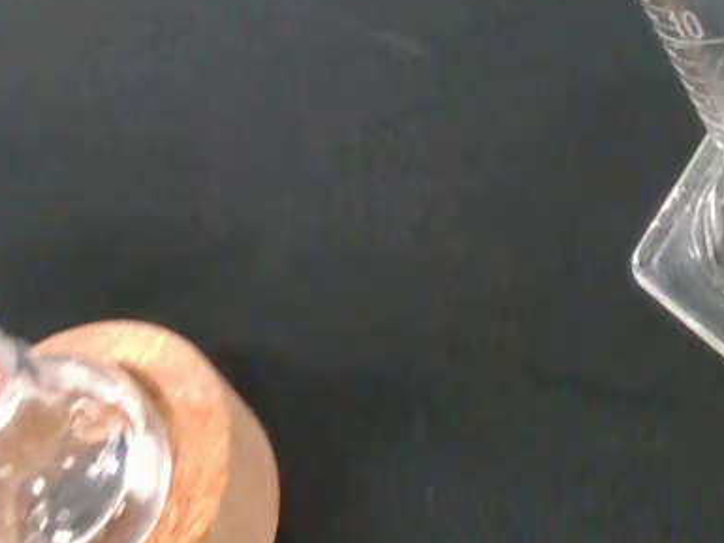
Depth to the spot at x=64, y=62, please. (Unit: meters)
About 0.390 m.
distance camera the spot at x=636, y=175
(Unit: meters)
About 0.288 m.
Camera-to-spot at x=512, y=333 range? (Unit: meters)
About 0.274 m.
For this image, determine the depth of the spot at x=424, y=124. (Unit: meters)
About 0.321 m.
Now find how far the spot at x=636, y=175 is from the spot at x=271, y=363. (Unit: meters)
About 0.103 m.
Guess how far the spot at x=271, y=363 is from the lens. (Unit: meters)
About 0.291 m.
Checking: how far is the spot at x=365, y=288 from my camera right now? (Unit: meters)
About 0.295 m.
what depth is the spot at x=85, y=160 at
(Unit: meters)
About 0.358 m.
